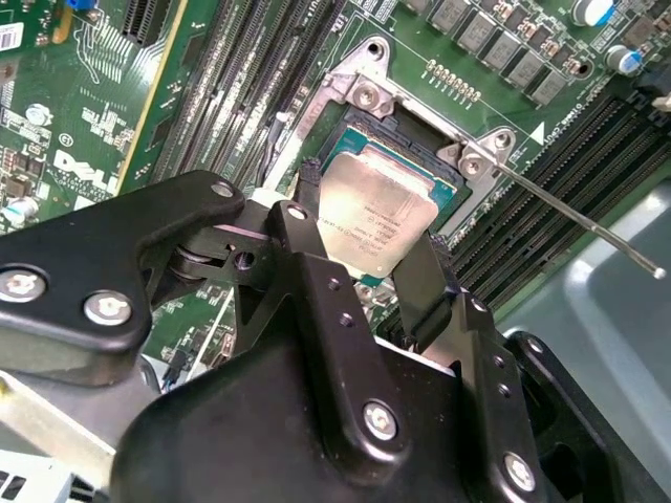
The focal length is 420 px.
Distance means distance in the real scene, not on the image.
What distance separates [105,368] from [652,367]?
157mm

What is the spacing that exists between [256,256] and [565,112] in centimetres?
11.9

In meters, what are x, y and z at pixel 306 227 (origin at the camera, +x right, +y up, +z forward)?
(-0.007, 0.006, 0.107)

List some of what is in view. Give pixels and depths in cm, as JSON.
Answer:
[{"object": "open socket", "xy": [404, 130], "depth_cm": 14.9}, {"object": "cpu", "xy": [383, 204], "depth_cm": 14.3}]

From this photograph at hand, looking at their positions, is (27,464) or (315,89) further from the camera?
(27,464)

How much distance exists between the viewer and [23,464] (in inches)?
8.40

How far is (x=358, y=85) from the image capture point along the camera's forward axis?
13.6 centimetres

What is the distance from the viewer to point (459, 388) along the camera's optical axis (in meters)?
0.088

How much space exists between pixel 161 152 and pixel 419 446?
134mm

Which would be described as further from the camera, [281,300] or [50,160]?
[50,160]

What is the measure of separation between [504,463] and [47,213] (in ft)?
0.629

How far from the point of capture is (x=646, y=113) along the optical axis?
0.132 metres

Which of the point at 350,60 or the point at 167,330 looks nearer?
the point at 350,60

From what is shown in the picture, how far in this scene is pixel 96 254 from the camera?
0.069 meters

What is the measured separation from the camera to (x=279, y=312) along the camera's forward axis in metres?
0.089

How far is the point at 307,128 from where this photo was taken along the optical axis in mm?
150

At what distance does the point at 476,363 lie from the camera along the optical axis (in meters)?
0.090

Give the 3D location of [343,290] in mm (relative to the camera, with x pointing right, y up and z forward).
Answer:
(2, -8, 86)
